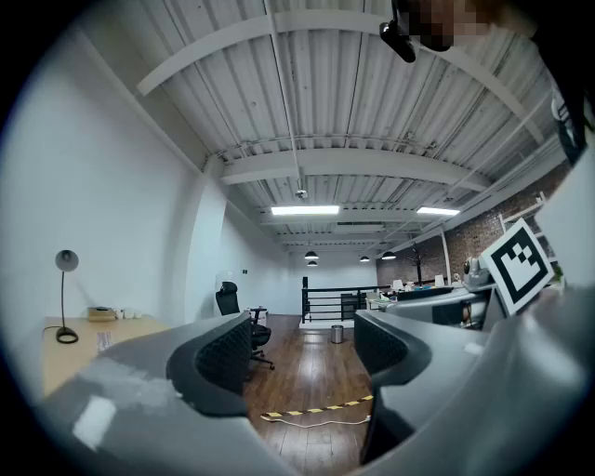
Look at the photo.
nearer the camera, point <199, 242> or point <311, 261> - point <199, 242>
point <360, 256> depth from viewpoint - 4.49 meters
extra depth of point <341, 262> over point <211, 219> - 2.71 meters
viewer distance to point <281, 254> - 5.27 meters
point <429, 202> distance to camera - 2.65 meters
